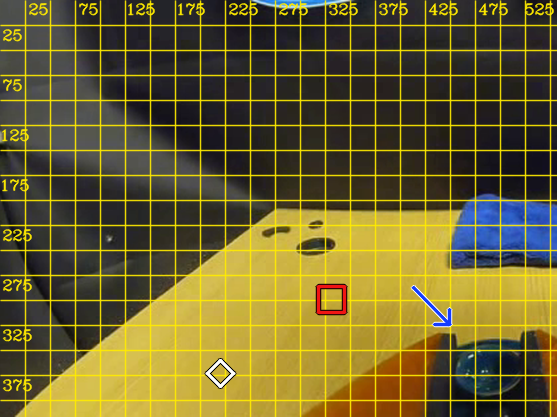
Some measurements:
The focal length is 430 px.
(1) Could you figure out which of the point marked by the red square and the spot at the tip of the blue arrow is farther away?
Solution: The point marked by the red square.
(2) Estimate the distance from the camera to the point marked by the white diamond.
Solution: Roughly 36.3 centimeters.
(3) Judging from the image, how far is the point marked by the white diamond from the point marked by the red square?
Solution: Roughly 16.5 centimeters.
